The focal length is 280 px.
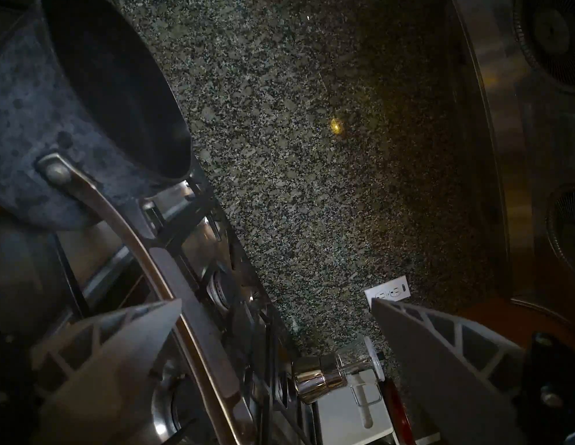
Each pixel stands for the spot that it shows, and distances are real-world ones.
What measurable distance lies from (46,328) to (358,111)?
1.951 ft

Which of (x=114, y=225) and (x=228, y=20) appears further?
(x=228, y=20)

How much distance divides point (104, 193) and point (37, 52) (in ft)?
0.24

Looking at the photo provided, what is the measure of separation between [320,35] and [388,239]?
0.47 m

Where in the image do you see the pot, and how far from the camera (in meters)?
[44,131], 0.109 meters

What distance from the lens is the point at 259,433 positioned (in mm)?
371

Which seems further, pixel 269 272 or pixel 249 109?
pixel 269 272

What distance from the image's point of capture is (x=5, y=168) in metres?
0.11

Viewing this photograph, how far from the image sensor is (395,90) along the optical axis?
556 millimetres

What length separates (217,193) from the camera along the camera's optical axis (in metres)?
0.62

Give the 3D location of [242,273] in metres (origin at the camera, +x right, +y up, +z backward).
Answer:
(-0.086, -0.099, -0.540)

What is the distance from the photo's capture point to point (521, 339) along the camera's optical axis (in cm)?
58.3

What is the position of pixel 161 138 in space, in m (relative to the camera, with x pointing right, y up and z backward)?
(-0.111, 0.074, -0.238)

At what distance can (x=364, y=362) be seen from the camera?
571mm

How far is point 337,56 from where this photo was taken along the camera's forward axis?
0.53 m

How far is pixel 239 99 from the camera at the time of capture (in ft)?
1.82

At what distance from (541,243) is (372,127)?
0.47 metres

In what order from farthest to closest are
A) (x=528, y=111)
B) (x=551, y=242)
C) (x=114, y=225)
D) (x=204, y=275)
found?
(x=551, y=242), (x=528, y=111), (x=204, y=275), (x=114, y=225)
